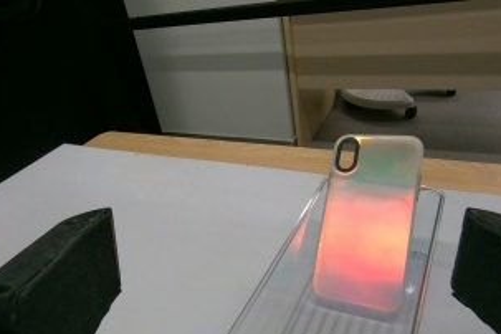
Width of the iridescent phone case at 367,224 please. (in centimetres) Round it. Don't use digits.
Seven centimetres

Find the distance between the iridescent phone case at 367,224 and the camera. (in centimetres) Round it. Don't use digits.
Twenty-nine centimetres

